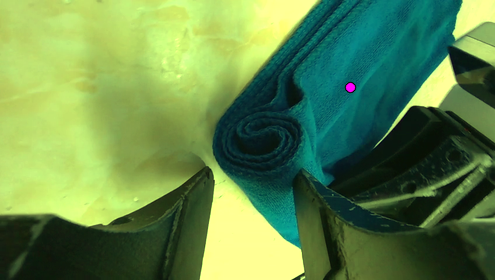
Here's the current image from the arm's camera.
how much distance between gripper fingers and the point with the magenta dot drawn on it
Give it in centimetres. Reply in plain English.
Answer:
Estimated at 9.6 cm.
